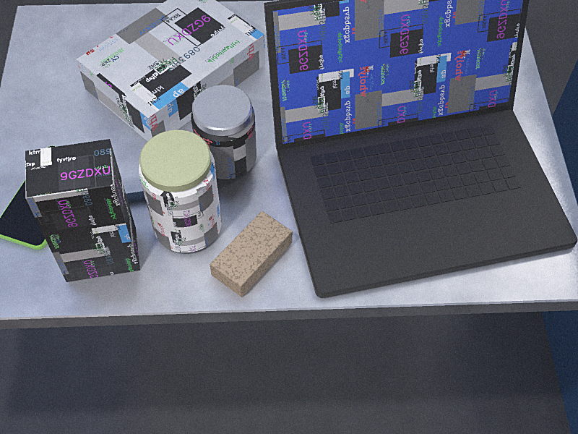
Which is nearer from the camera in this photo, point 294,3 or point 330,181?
point 294,3

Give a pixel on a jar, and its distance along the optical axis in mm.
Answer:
(226, 129), 968 mm

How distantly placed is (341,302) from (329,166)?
0.655ft

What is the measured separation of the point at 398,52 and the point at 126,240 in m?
0.425

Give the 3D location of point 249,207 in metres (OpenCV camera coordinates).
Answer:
(-0.052, -0.013, 1.033)

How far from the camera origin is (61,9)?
4.054ft

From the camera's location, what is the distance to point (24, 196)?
1.029 meters

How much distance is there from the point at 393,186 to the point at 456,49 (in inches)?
7.85

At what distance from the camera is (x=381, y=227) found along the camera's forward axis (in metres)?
1.003

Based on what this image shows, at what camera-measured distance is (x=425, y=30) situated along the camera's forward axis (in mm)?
1004

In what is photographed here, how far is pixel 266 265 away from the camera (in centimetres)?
96.9

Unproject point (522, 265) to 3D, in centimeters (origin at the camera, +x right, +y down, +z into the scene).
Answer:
(29.8, 6.1, 98.8)

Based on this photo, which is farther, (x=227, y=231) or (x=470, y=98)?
(x=470, y=98)

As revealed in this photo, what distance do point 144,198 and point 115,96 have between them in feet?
0.507

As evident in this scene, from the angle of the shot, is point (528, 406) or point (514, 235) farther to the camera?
point (528, 406)

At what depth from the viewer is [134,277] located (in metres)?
0.973

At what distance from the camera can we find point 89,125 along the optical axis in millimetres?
1107

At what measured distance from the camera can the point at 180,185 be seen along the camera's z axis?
87.2cm
